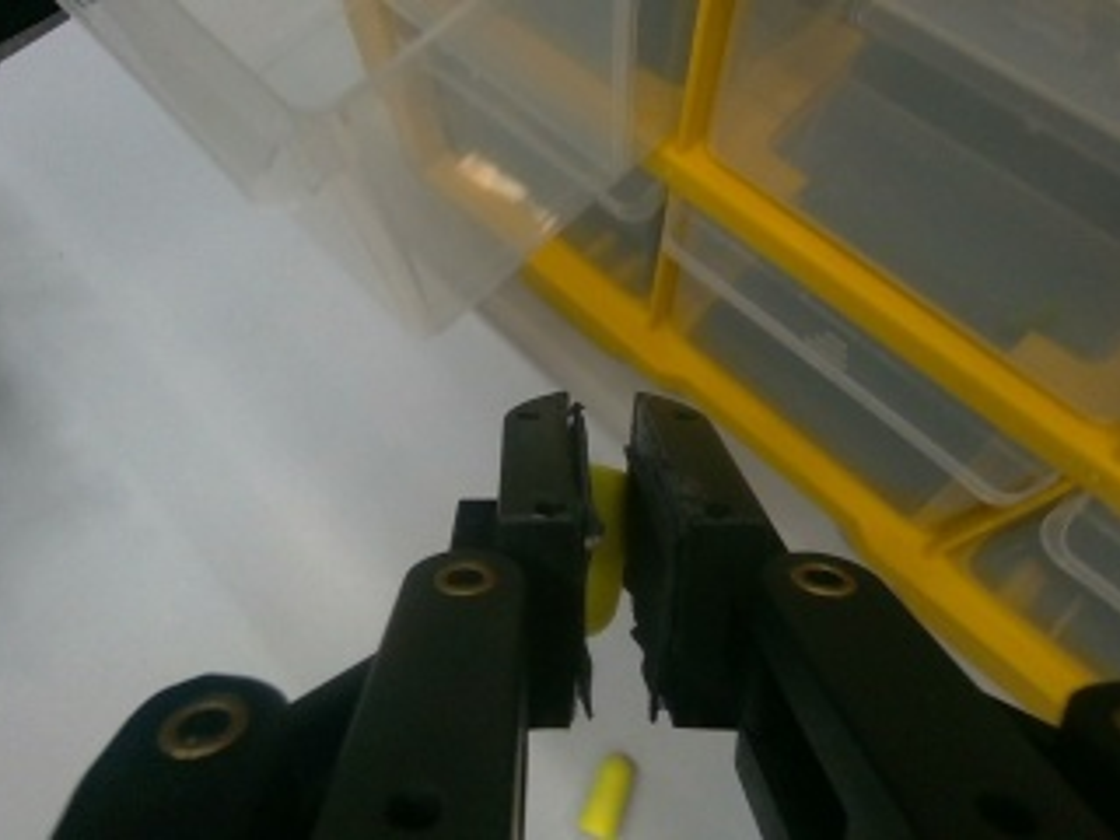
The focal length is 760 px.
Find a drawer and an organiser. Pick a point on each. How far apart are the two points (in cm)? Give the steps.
Drawer: at (925, 449), depth ≈ 19.0 cm
Organiser: at (1016, 145), depth ≈ 13.3 cm
Difference across the image ≈ 5.8 cm
Depth difference = 19.0 − 13.3 = 5.7 cm
Distance = √(difference across the image² + depth difference²) = √(5.8² + 5.7²) = 8.1 cm
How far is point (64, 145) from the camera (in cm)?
37.5
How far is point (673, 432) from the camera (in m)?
0.10
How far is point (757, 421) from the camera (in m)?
0.27
